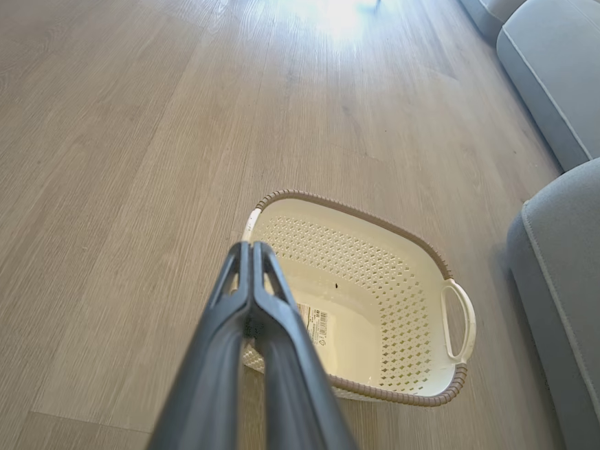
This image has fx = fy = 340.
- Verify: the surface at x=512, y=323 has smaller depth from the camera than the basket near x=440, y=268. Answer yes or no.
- no
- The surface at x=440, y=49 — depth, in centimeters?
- About 139.5 centimeters from the camera.
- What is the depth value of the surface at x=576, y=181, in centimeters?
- The depth is 63.9 centimeters.
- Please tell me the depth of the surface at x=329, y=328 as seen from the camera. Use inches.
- Roughly 21.3 inches from the viewpoint.
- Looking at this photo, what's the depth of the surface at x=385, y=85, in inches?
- 41.9 inches, roughly.
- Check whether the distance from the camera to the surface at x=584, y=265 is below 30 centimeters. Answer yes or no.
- no
